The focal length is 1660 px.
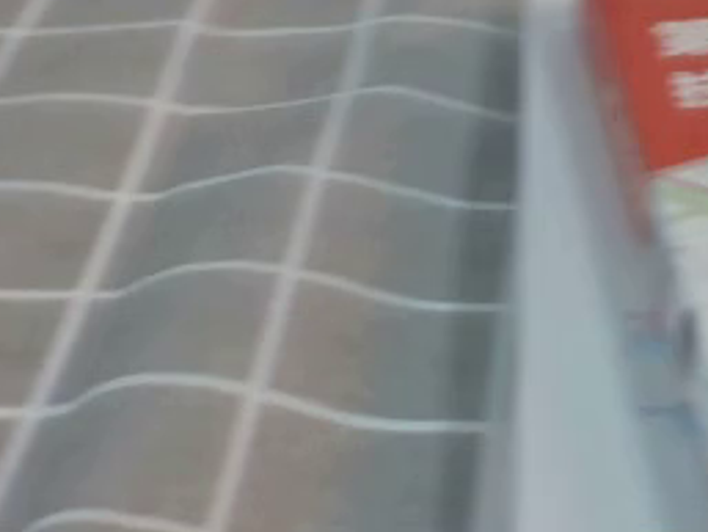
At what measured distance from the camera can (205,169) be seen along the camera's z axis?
39.8 centimetres

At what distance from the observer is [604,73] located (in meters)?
0.371

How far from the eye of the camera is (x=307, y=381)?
0.331 meters

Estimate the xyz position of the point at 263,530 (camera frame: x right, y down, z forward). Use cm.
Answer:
(-1.6, 4.8, 29.8)

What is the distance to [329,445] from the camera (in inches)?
12.47

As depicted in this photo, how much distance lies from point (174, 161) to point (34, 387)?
8.2 centimetres

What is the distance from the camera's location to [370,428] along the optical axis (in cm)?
32.1

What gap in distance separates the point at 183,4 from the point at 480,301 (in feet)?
0.524

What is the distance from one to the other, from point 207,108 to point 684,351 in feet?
0.547

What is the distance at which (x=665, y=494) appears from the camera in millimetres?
279

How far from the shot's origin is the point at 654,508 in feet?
0.907

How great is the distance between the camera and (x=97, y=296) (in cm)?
36.4

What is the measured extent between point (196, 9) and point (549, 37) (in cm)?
10.9

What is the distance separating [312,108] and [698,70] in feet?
0.328

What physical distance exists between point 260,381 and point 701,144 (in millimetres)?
101

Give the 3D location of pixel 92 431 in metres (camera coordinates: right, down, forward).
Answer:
(-0.050, 0.032, 0.320)

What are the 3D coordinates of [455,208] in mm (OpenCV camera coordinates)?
(23, -13, 380)

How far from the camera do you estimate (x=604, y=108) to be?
367mm
